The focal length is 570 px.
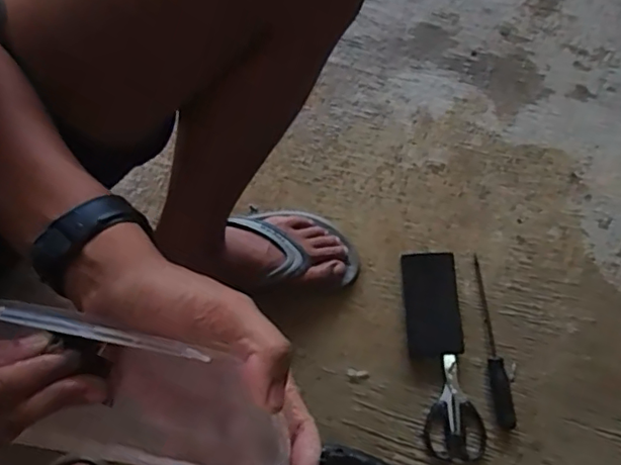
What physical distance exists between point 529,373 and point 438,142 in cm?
33.8

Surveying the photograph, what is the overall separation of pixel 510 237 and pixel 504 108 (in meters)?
0.192

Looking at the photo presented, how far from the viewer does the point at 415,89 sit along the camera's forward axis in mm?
833

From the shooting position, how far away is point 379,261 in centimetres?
77.3

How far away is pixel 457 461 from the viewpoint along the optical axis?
2.363 ft

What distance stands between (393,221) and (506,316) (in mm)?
196

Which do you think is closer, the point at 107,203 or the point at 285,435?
the point at 285,435

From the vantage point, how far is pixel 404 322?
0.760m

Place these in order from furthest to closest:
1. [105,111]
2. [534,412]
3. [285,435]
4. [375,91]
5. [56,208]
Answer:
[375,91] → [534,412] → [105,111] → [56,208] → [285,435]

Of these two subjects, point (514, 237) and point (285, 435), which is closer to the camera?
point (285, 435)

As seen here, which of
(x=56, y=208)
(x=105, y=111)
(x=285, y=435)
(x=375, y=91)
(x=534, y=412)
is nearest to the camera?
(x=285, y=435)

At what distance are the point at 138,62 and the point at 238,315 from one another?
0.238m

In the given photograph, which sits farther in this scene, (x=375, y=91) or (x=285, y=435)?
(x=375, y=91)

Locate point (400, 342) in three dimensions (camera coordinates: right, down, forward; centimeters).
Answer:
(11.8, 14.5, 75.6)

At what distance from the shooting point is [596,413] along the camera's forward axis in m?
0.743

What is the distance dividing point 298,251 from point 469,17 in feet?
1.472

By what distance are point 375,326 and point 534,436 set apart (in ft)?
0.802

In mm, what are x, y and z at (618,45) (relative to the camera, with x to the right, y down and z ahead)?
(462, -280, 860)

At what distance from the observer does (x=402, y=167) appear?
80.7 cm

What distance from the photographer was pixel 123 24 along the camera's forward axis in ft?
1.323

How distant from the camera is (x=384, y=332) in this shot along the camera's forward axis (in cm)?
75.4

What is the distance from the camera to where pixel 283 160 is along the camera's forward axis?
31.37 inches

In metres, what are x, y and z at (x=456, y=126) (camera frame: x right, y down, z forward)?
(0.210, -0.152, 0.824)
